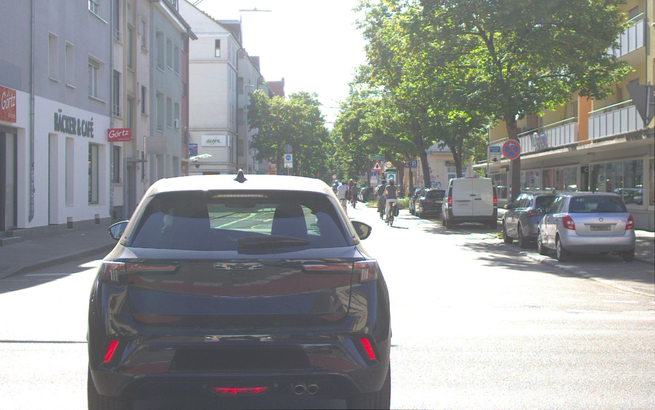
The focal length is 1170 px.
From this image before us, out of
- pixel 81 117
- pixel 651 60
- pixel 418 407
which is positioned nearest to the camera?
pixel 418 407

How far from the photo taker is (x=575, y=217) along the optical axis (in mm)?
24778

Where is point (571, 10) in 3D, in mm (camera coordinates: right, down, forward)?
(6654, -5118, 31611)

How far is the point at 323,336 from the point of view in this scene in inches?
251

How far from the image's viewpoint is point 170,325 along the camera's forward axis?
20.8 ft

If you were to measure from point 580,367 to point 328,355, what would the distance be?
3.80 meters

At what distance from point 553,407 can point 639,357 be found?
252cm

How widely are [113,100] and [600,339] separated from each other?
105 feet

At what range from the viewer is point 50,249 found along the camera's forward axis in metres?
27.2

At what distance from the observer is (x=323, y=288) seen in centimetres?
660

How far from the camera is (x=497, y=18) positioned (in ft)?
105

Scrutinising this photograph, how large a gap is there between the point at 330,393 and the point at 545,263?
779 inches

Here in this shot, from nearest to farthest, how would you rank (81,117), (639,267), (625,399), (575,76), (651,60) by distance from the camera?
1. (625,399)
2. (639,267)
3. (81,117)
4. (575,76)
5. (651,60)

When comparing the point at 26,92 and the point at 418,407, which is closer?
the point at 418,407

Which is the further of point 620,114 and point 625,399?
point 620,114

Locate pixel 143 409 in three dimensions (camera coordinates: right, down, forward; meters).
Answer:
(-1.20, 1.36, 7.72)

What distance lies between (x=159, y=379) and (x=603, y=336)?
254 inches

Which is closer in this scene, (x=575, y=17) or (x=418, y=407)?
(x=418, y=407)

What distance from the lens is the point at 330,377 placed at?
6.46m

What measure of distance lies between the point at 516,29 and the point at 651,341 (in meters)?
21.8

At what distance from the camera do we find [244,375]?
20.9 feet

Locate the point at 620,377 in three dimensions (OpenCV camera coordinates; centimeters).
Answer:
(228, 136, 905)

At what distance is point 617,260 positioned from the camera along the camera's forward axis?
2542 cm
